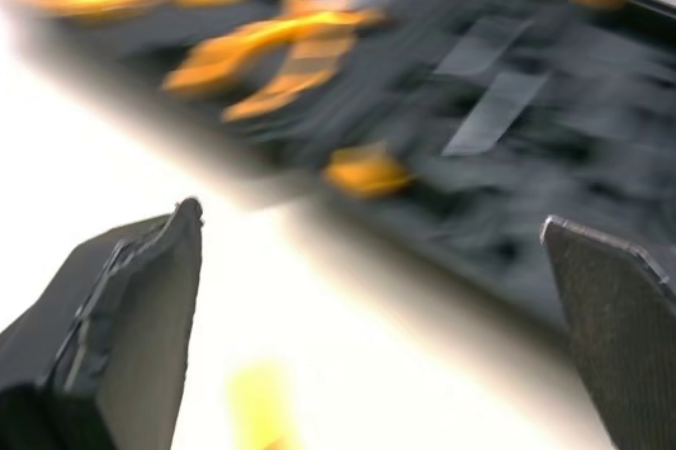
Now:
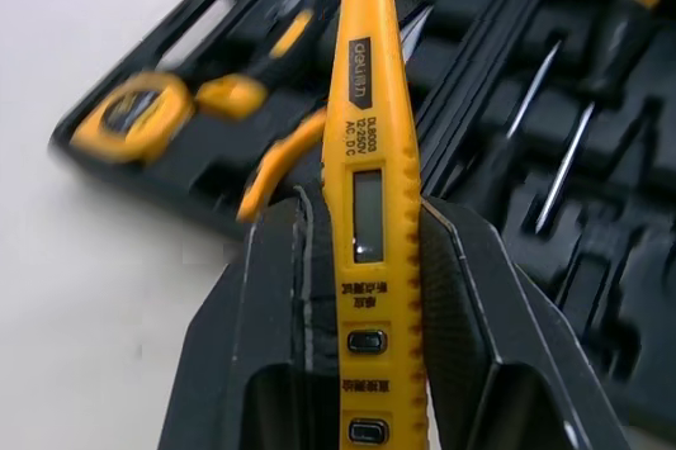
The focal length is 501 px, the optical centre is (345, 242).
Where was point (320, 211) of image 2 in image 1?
on the gripper
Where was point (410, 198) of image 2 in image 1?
moved
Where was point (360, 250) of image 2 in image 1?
moved
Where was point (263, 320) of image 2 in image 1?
on the gripper
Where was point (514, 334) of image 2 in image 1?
on the gripper
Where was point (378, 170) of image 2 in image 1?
moved
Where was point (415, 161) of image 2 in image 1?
moved
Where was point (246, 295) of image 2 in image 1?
on the gripper
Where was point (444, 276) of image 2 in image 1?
on the gripper
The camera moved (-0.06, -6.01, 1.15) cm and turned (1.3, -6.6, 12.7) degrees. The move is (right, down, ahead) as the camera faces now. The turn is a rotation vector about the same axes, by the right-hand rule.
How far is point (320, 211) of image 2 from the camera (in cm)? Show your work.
Match in image 1: it moves with the camera, so can't triangulate
Estimated depth ≈ 8.1 cm
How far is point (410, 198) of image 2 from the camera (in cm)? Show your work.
Match in image 1: it moved, so can't triangulate
Estimated depth ≈ 8.4 cm
